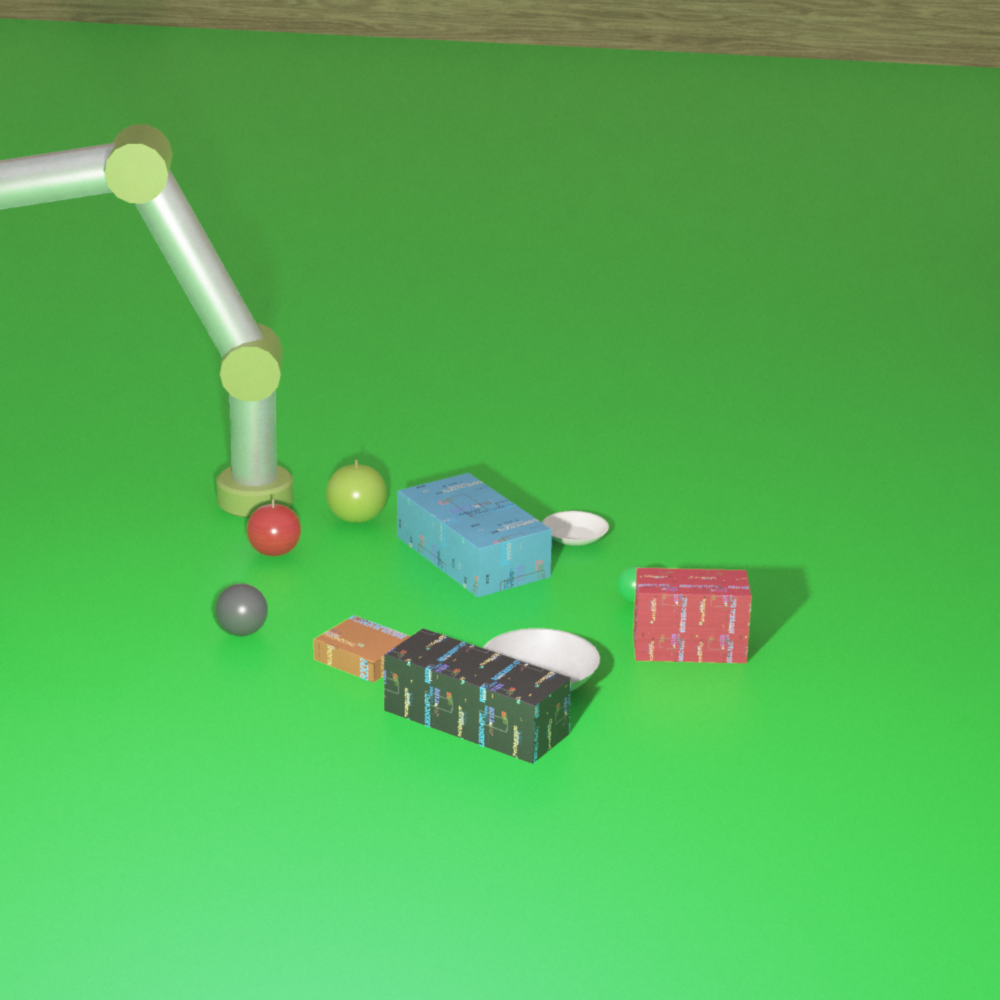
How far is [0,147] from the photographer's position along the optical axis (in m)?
4.107

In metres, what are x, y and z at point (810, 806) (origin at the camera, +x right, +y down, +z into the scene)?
(0.297, 0.293, 2.249)

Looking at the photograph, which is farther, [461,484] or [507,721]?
[461,484]

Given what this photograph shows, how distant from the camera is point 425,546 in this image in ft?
8.856

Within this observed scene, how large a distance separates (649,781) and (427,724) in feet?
0.780

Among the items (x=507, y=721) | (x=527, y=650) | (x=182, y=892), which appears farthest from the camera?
(x=527, y=650)

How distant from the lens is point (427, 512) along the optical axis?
2677 mm

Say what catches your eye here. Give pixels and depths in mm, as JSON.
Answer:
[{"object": "box", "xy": [474, 534], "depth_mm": 2626}]

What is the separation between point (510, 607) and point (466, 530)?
0.103 metres

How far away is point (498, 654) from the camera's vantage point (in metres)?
2.368

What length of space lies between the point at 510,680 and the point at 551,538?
0.357 m

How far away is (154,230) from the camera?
265.6 cm

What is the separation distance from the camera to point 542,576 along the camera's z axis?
8.733 feet

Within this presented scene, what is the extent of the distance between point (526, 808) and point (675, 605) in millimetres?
336

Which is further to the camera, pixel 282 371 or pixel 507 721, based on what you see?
pixel 282 371

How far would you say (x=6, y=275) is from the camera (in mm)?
3526

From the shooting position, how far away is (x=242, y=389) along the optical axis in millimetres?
2725

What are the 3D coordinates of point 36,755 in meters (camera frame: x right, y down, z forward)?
(-0.454, 0.250, 2.304)
